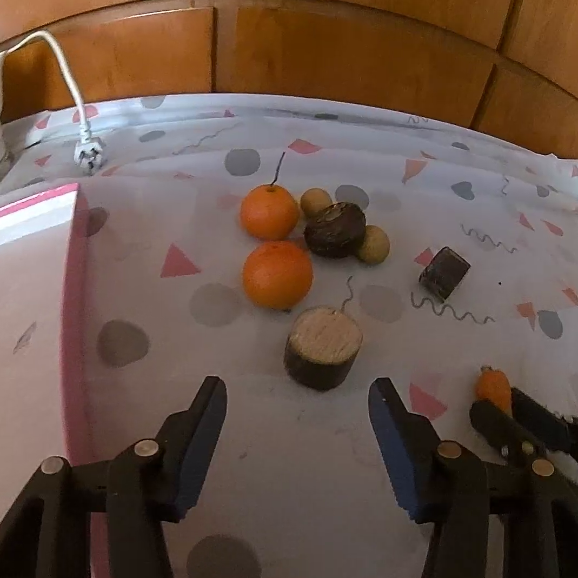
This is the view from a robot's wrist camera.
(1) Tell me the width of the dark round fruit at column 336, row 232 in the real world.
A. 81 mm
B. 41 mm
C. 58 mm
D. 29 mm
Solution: B. 41 mm
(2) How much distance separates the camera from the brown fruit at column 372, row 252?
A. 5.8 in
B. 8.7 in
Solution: B. 8.7 in
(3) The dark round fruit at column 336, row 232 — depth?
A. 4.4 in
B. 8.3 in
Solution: B. 8.3 in
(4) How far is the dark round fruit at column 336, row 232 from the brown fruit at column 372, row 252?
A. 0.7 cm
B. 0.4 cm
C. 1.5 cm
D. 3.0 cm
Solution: D. 3.0 cm
